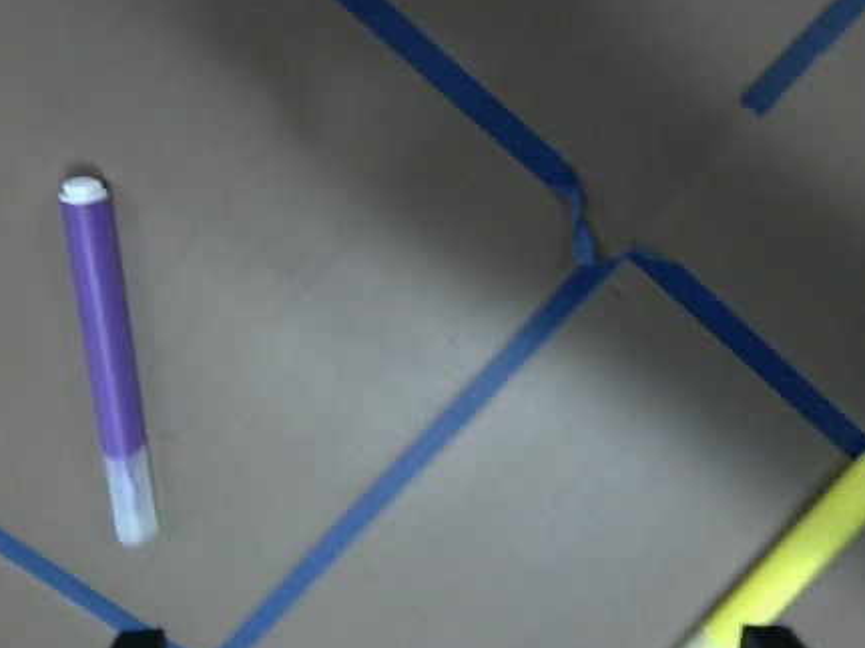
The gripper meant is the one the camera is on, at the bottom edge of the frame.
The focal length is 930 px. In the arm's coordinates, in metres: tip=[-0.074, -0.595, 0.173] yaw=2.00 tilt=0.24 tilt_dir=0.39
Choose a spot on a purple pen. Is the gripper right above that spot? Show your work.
Purple pen: pixel (87, 205)
Spot straight below the gripper: (423, 302)
Gap right in the image ≈ -0.110 m
Gap up in the image ≈ 0.038 m
Image right, in the arm's axes = (cos(yaw), sin(yaw)) = (cos(2.00), sin(2.00)) = (-0.416, 0.909)
Image up, in the arm's axes = (-sin(yaw), cos(yaw)) = (-0.909, -0.416)
Move = gap right · image right + gap up · image up = -0.110 · (-0.416, 0.909) + 0.038 · (-0.909, -0.416) = (0.011, -0.116) m
Goal = tip + move = (-0.074, -0.595) + (0.011, -0.116) = (-0.063, -0.711) m
Length of the move = √(0.011² + (-0.116)²) = 0.117 m
Lined up (within 0.02 m)? 0.117 ≥ 0.02, so no
